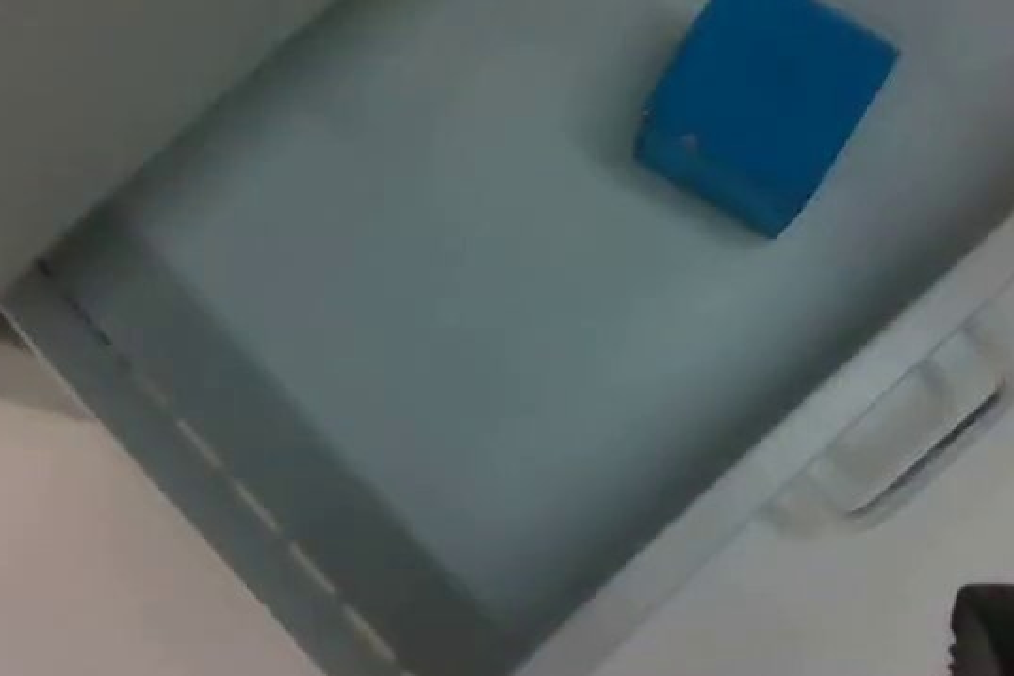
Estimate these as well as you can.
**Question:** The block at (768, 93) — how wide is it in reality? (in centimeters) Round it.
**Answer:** 5 centimeters

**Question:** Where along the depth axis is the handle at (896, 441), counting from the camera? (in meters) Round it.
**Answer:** 0.34 meters

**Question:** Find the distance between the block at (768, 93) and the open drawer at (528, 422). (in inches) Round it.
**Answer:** 5 inches

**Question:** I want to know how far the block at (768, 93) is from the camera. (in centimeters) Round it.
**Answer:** 31 centimeters

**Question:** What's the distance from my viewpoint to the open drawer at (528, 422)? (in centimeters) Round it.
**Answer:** 34 centimeters

